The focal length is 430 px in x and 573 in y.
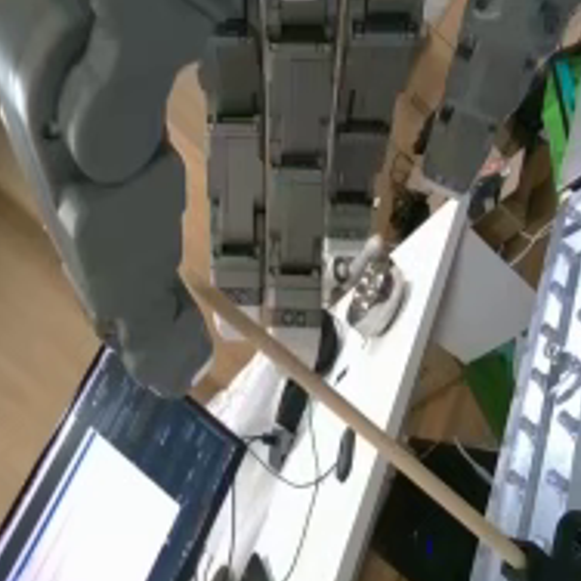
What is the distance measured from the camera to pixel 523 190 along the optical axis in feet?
6.359

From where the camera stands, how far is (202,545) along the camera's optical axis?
2.534 ft

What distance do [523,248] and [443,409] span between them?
63.2cm

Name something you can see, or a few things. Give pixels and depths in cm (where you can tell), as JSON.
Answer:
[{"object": "monitor", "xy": [97, 514], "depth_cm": 76.4}, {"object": "thin wooden chopstick", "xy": [375, 434]}]

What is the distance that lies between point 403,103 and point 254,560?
112.84 inches

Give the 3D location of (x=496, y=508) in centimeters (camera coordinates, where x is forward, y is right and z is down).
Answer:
(23.4, 11.2, 9.0)

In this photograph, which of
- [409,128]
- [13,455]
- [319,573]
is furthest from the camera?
[409,128]

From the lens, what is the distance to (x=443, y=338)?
2.129 ft

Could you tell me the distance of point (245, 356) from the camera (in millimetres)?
2422

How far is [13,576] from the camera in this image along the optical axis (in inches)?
28.69

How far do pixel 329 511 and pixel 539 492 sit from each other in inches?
15.30

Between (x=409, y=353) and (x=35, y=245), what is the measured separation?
8.265 feet

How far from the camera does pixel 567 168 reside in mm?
328

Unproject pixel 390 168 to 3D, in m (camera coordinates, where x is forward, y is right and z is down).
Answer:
(3.258, 0.765, -0.703)

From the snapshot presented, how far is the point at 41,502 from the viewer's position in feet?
2.488

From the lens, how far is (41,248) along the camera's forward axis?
8.037 feet

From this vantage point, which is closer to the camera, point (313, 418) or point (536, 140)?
point (313, 418)

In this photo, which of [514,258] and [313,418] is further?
[514,258]
